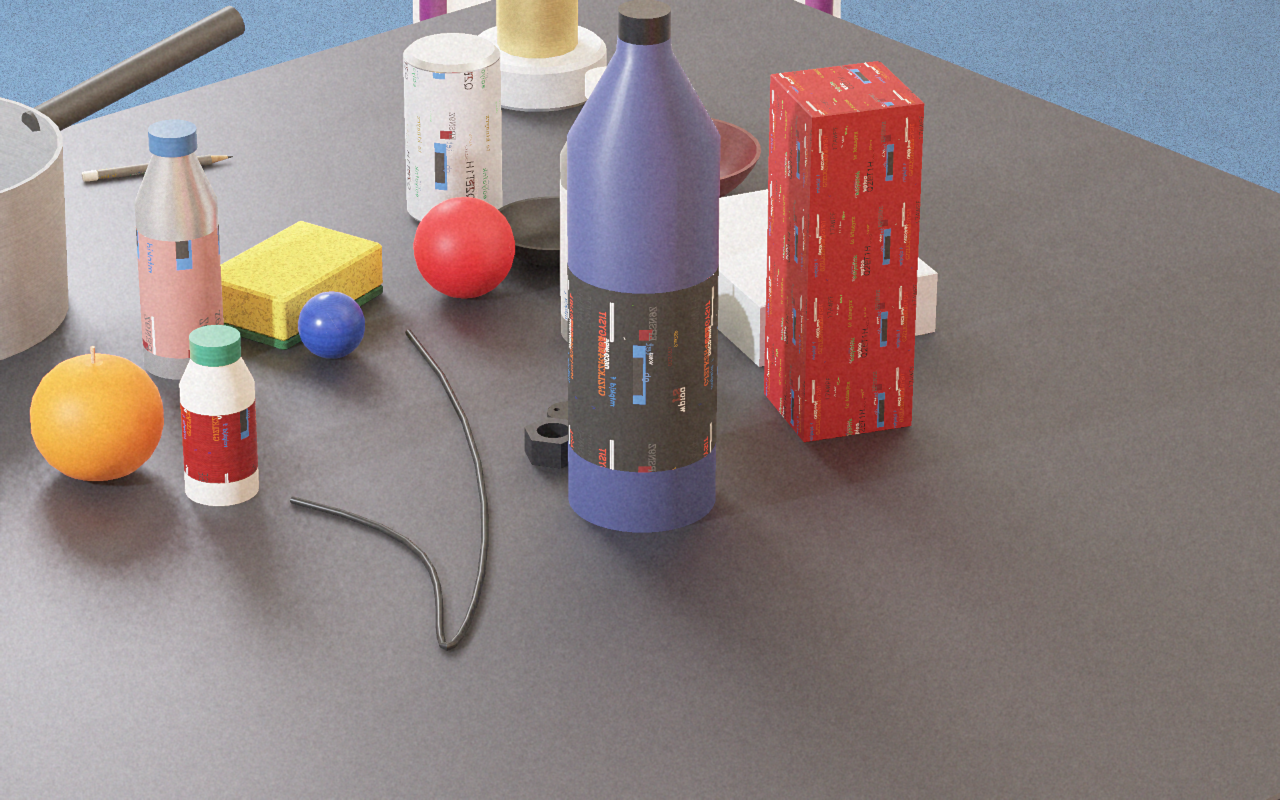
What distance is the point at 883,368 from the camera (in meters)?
2.404

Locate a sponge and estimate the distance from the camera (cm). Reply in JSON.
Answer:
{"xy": [295, 278], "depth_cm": 253.4}

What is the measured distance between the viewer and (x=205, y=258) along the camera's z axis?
96.63 inches

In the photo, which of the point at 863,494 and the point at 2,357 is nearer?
the point at 863,494

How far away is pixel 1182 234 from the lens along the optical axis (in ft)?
8.826

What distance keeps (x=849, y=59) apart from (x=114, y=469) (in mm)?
852

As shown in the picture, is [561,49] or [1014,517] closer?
[1014,517]

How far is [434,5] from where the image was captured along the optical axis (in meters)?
3.848

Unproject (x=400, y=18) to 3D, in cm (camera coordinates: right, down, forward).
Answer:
(-33.4, -53.2, 546.7)

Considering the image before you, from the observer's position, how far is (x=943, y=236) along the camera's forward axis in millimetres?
2686

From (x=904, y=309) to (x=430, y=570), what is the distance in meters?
0.348

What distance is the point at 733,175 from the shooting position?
269.1cm

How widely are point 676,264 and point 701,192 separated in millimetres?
44

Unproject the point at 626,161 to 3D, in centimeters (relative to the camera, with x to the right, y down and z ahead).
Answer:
(-0.8, -13.4, 220.2)

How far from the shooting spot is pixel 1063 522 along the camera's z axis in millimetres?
2319

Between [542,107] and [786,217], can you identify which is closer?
[786,217]

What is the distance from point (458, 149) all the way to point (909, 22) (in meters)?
2.867

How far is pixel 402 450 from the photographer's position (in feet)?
7.867
